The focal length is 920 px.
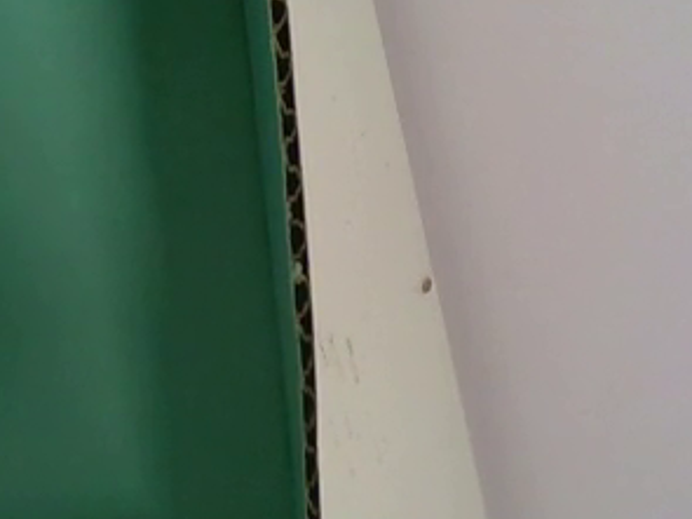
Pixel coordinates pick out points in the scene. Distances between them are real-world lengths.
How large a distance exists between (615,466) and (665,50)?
224mm

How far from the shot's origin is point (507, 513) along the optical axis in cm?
54.3

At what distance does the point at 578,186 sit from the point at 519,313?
77 millimetres

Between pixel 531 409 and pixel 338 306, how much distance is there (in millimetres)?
184

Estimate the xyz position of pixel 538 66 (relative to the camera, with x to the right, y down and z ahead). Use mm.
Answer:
(90, -91, 436)

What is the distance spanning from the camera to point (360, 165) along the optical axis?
1.357ft

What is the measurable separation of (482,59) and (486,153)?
47mm

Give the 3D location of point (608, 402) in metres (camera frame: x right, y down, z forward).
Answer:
(0.138, 0.075, 0.493)

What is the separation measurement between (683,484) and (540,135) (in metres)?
0.204

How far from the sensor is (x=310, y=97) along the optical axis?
14.42 inches

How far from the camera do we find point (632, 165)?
1.442 ft

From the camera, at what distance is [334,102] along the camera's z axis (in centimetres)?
39.0

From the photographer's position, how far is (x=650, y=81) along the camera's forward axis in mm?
422

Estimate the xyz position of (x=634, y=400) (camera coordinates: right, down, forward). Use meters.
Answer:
(0.150, 0.073, 0.487)

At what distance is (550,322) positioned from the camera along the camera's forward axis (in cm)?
48.6

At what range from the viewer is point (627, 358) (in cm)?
47.9

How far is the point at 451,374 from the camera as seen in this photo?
0.516 m

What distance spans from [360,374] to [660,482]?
20.9 cm
